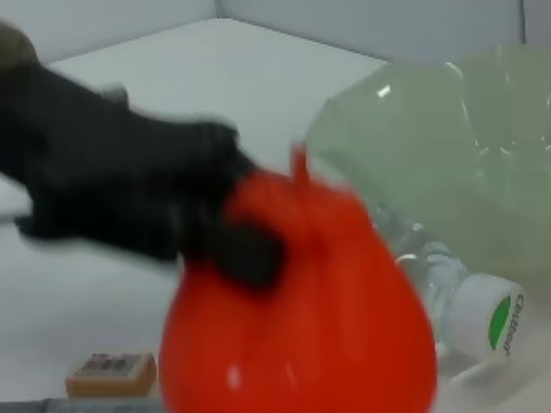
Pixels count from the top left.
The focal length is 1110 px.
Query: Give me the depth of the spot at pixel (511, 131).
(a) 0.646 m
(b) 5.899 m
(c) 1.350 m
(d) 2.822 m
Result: (a) 0.646 m
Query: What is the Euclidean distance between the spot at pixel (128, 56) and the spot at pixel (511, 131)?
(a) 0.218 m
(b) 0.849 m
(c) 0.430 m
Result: (c) 0.430 m
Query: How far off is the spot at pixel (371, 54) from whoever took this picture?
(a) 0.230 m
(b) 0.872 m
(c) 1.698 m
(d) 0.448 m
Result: (b) 0.872 m
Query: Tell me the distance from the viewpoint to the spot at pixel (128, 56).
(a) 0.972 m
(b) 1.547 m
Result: (a) 0.972 m
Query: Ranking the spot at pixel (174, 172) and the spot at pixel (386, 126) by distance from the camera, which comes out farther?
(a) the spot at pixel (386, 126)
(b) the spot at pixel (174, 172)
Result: (a) the spot at pixel (386, 126)
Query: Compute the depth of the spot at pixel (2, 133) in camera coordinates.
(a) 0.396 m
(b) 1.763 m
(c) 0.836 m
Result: (a) 0.396 m
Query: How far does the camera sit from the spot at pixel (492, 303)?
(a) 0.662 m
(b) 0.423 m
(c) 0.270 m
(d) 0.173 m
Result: (b) 0.423 m
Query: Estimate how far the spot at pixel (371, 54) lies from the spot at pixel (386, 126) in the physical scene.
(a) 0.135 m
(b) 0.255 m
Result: (b) 0.255 m
